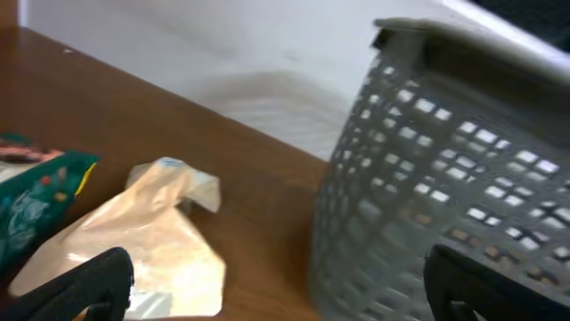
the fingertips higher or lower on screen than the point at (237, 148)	lower
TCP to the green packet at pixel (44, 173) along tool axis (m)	0.137
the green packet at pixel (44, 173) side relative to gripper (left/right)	left
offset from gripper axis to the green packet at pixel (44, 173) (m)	0.199 to the left, 0.041 down
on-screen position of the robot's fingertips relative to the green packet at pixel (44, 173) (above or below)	below
